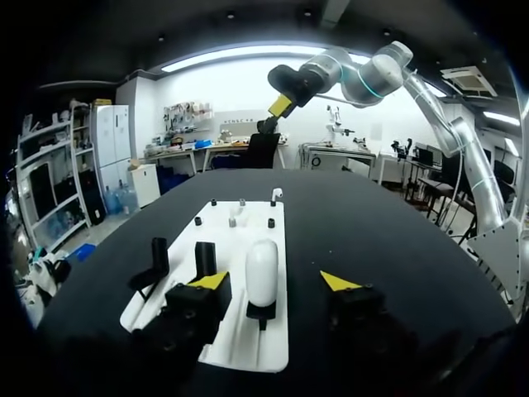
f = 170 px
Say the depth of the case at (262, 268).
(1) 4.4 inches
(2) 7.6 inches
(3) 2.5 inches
1
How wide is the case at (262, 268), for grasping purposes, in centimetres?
2.2 centimetres
